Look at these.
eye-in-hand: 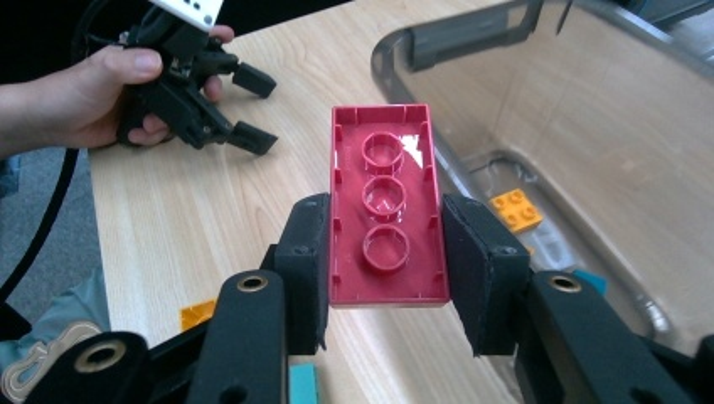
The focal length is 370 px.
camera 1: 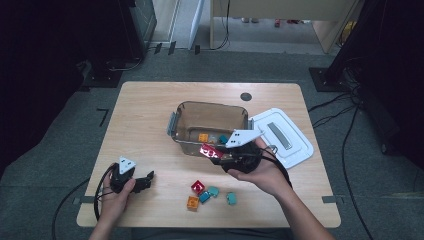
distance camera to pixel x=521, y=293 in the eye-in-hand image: 72 mm
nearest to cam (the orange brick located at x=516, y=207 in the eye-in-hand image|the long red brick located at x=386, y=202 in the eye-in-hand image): the long red brick
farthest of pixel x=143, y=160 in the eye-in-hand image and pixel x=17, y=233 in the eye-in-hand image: pixel x=17, y=233 in the eye-in-hand image
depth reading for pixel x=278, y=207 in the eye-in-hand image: 308 mm
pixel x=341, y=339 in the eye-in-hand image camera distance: 245 mm
